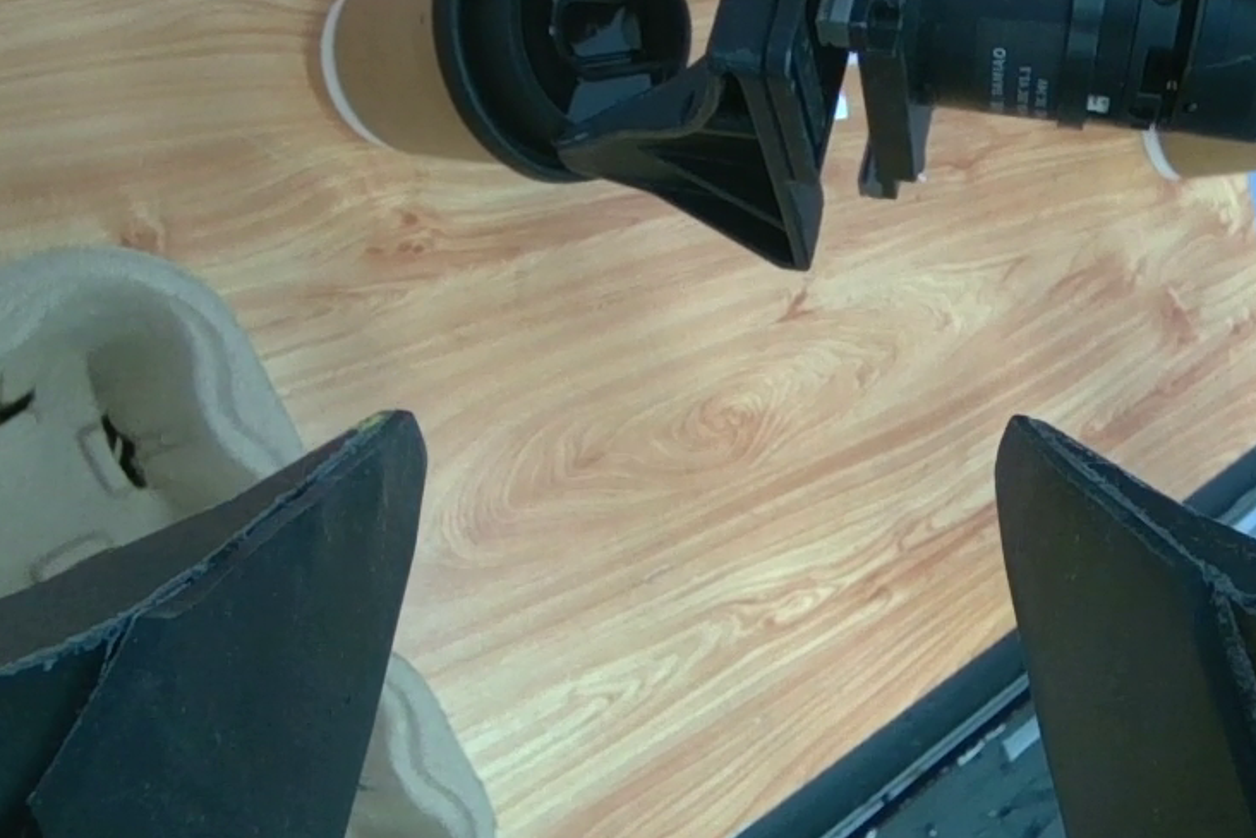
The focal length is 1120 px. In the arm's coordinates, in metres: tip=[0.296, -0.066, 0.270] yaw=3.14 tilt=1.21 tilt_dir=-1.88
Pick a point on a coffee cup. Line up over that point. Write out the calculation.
Coffee cup: pixel (386, 62)
Where the gripper would land: (202, 509)
Gap right in the image ≈ 0.026 m
Gap up in the image ≈ 0.137 m
Image right, in the arm's axes = (cos(yaw), sin(yaw)) = (cos(3.14), sin(3.14)) = (-1.000, 0.002)
Image up, in the arm's axes = (-sin(yaw), cos(yaw)) = (-0.002, -1.000)
Move = gap right · image right + gap up · image up = 0.026 · (-1.000, 0.002) + 0.137 · (-0.002, -1.000) = (-0.026, -0.137) m
Goal = tip + move = (0.296, -0.066) + (-0.026, -0.137) = (0.270, -0.203) m
Length of the move = √((-0.026)² + (-0.137)²) = 0.139 m
Lined up before moving (within 0.02 m)? 0.139 ≥ 0.02, so no
